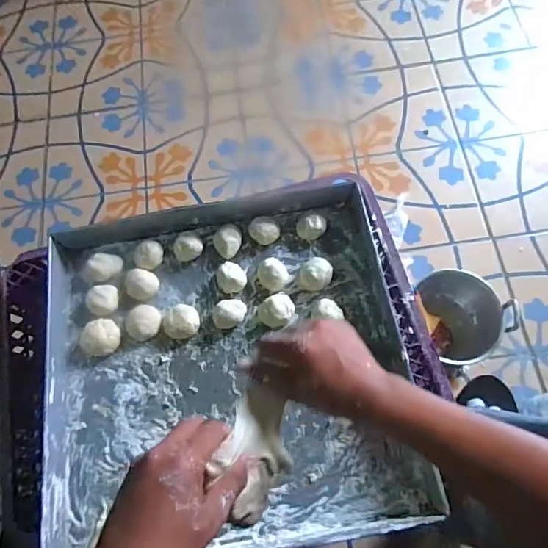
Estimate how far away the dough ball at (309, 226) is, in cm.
66.9
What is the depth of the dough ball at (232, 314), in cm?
62.8
